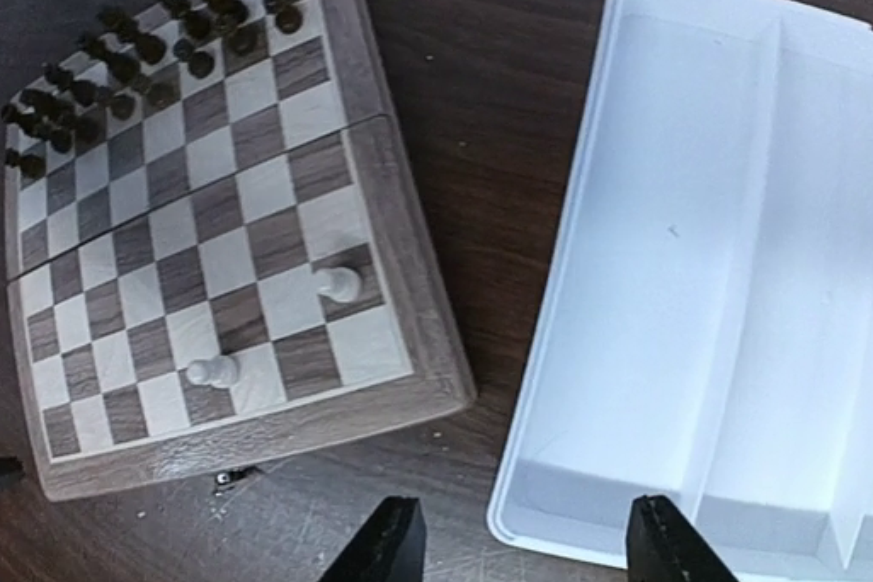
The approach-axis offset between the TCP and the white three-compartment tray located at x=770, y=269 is 17 cm.
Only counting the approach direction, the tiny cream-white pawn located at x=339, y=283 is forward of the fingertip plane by 15 cm.
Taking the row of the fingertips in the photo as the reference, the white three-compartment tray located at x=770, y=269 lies above it.
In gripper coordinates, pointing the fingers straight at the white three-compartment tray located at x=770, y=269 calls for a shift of 12 cm to the right and 4 cm down.
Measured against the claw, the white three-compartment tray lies right.
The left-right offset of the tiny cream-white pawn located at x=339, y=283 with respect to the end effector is 8 cm to the left.
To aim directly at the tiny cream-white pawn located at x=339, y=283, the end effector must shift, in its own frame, down.
